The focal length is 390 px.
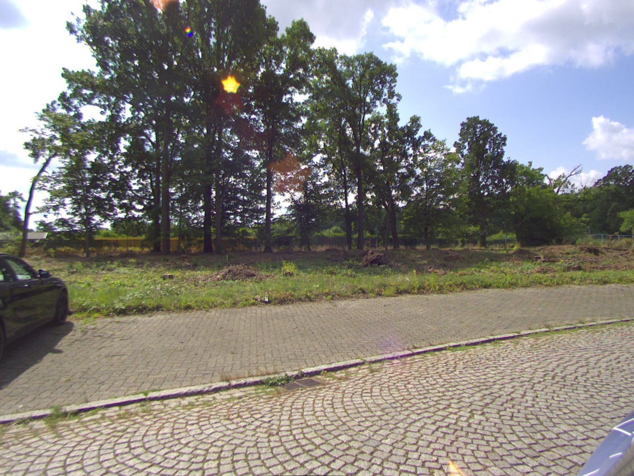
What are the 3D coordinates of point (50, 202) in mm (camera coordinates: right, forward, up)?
(-23108, 33716, 2965)

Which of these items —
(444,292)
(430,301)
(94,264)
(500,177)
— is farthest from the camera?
(500,177)

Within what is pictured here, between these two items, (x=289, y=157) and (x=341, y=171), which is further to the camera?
(x=341, y=171)

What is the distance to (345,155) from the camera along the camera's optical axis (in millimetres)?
47376

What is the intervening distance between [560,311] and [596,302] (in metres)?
1.95

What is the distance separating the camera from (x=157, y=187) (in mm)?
39175

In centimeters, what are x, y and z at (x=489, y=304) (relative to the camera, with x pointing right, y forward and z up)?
(432, 994, -158)

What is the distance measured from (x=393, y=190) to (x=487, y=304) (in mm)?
40604

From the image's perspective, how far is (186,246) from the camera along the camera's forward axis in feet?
131

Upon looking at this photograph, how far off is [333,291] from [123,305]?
5369mm

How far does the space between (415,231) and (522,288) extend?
42.4 metres

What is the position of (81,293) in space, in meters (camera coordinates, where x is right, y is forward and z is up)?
(-5.36, 8.87, -1.21)

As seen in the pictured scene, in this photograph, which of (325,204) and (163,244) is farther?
(325,204)

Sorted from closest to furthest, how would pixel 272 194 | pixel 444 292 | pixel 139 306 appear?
pixel 139 306
pixel 444 292
pixel 272 194

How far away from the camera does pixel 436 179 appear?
52714 millimetres

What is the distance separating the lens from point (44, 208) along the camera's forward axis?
3316 centimetres

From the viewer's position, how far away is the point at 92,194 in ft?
127

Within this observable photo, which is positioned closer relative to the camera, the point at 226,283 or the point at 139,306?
the point at 139,306

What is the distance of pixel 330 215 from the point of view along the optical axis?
4731cm

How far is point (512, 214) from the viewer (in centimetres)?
6490

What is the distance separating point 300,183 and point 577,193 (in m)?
60.4

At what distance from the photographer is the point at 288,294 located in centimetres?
1054

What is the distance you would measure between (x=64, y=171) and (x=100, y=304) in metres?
33.1
